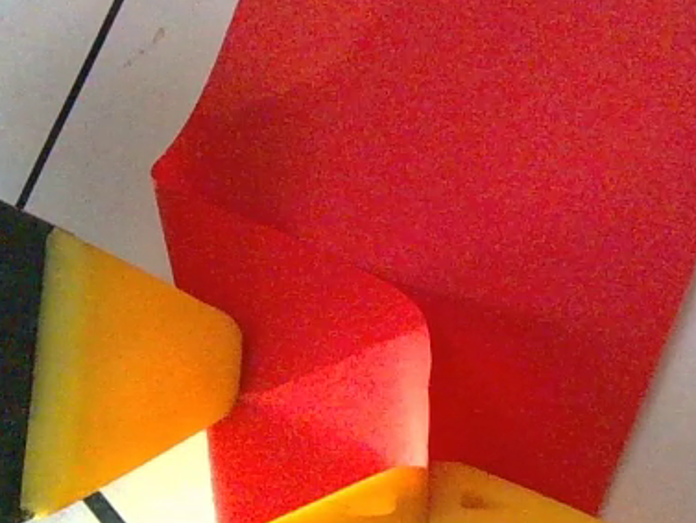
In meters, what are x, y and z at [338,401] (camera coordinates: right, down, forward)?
(-0.001, 0.021, 0.110)

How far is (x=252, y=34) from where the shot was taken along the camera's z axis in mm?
140

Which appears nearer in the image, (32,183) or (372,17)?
(372,17)

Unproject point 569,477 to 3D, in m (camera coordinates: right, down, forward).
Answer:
(0.027, 0.026, 0.088)

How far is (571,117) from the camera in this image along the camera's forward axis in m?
0.097

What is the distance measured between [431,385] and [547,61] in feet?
0.160

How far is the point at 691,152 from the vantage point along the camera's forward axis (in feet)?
0.285

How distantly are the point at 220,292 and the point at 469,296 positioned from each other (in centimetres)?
4.8

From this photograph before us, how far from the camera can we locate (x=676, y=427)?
83 mm

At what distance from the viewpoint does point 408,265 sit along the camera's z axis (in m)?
0.108

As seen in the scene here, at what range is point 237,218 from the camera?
13.1 centimetres

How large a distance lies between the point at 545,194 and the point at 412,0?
0.043 m

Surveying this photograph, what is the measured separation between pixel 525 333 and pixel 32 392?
0.200 feet

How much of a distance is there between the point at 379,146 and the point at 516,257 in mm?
31

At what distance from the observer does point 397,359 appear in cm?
10.5

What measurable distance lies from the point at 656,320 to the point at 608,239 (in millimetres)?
12

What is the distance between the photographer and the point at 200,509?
123mm

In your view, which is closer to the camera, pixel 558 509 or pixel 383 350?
pixel 558 509

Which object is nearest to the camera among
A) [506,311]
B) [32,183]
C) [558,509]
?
[558,509]

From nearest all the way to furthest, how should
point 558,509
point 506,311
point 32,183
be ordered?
point 558,509, point 506,311, point 32,183

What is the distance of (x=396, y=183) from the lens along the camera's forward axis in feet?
0.370

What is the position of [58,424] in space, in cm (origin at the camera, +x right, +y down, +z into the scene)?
(-3.5, 1.9, 9.1)
